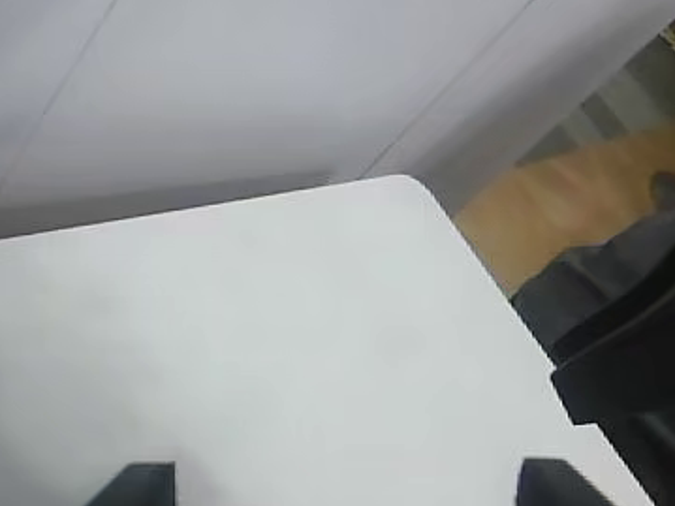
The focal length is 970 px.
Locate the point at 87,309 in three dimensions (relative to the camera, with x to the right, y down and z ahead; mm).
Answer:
(-140, 32, 547)

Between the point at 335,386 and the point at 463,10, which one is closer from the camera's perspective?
the point at 335,386

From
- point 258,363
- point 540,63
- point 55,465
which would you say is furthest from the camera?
point 540,63

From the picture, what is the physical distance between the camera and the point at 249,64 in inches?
24.99

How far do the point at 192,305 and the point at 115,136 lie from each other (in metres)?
0.121

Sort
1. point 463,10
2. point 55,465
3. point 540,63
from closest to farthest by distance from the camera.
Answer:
point 55,465, point 463,10, point 540,63

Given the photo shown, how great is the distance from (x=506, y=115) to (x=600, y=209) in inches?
100.12

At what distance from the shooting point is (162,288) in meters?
0.590

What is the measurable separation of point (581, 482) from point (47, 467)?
0.406 m

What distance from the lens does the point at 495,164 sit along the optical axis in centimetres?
116.7

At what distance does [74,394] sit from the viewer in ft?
1.660

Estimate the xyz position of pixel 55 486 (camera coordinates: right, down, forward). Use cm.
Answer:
(-13.6, 11.3, 46.6)

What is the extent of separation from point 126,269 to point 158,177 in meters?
0.138

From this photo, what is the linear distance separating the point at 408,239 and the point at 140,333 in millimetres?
286

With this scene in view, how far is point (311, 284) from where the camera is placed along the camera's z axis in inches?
26.50

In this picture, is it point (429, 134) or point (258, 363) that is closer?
point (258, 363)

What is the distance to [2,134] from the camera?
0.556 m

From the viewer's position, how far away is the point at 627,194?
364.9cm

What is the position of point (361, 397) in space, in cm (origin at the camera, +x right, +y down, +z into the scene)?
(1.6, 9.5, 62.9)

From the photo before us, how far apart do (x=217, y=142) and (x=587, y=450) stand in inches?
14.41

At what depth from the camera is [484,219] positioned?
291.0cm

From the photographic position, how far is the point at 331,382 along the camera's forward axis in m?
0.622

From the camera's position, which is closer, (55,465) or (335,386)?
(55,465)
